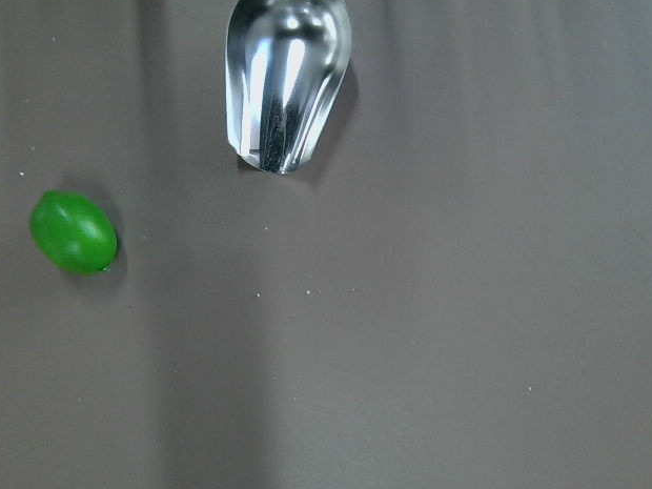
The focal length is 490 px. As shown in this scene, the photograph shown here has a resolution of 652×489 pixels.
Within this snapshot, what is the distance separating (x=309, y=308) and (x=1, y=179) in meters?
0.283

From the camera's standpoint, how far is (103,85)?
1.355 feet

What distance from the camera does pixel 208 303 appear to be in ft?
1.307

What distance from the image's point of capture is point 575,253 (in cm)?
38.8

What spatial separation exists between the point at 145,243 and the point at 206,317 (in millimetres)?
80

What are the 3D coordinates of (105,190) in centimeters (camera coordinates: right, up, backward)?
(-18.4, 4.5, -40.8)

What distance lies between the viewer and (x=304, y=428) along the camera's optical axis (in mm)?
389

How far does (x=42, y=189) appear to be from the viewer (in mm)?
410

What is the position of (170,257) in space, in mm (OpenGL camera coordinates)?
(-128, -10, -402)

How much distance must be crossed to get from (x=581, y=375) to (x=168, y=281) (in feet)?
1.113

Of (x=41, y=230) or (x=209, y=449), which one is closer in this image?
(x=41, y=230)

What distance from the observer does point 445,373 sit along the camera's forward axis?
1.269 feet

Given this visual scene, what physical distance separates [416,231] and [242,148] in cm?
15.6

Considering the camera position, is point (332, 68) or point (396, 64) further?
point (396, 64)

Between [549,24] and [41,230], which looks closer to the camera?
[41,230]

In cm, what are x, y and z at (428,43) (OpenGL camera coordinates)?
(8.5, 16.7, -40.2)

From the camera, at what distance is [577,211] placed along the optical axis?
0.389m

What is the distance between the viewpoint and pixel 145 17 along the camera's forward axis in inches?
16.34

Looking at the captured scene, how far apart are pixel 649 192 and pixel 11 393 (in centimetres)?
54.5

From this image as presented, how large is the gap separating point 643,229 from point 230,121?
13.38 inches

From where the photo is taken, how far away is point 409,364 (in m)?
0.388
